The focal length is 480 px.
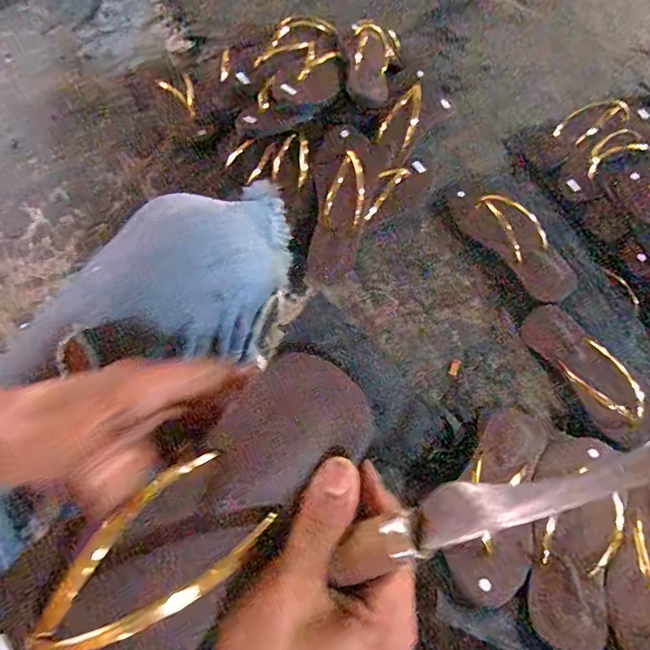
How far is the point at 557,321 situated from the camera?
734mm

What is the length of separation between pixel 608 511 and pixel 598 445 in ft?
0.31

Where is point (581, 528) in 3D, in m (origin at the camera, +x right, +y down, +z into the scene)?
(0.284, 0.226, 0.537)

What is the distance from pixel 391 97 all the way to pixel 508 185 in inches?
9.89

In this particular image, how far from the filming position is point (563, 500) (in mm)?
557

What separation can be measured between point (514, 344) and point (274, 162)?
1.557ft

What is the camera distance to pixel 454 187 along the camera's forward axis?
81.8cm

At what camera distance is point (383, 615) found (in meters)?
0.23

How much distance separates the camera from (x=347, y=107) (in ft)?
2.66

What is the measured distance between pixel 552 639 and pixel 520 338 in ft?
1.26

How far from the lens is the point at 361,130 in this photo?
0.81 meters

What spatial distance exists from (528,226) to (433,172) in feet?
0.59

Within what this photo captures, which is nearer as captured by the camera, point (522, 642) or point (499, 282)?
point (522, 642)

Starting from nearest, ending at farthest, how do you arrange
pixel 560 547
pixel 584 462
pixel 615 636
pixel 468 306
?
pixel 615 636 → pixel 560 547 → pixel 584 462 → pixel 468 306

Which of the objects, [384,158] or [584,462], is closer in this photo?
[584,462]

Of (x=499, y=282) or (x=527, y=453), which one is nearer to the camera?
(x=527, y=453)

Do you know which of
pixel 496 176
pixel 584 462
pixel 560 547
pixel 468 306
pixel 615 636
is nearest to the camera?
pixel 615 636

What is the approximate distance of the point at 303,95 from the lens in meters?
0.79

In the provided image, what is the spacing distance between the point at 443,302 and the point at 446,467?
0.26m

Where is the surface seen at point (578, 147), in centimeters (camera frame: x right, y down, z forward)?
(44.4, -31.1, 84.8)

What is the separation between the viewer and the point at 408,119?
2.708 feet

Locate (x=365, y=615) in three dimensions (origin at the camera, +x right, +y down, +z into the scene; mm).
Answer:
(19, 137, 228)

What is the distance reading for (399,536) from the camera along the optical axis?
0.22 meters
